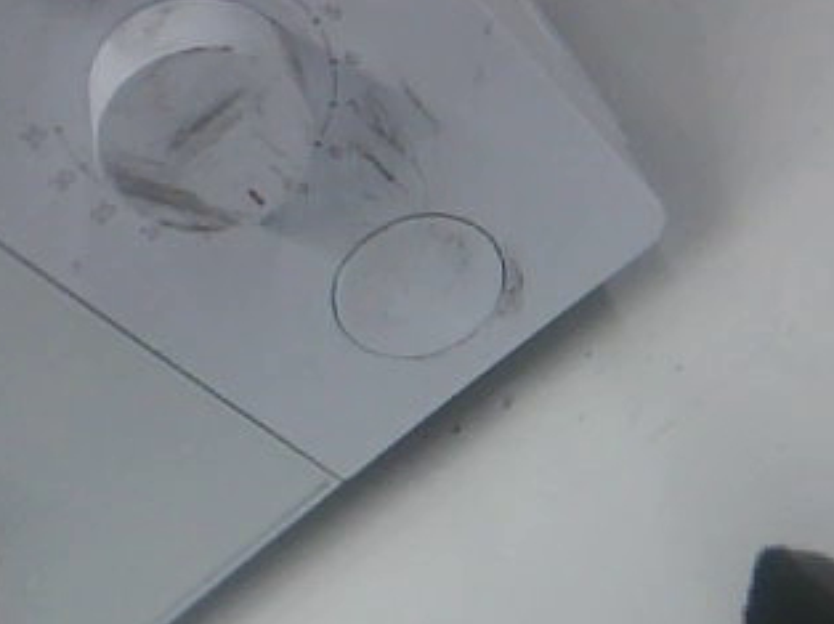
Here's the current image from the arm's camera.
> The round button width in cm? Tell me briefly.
The round button measures 3.6 centimeters across.
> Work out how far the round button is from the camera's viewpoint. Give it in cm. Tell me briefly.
The camera sees the round button at a depth of 26.4 centimeters.
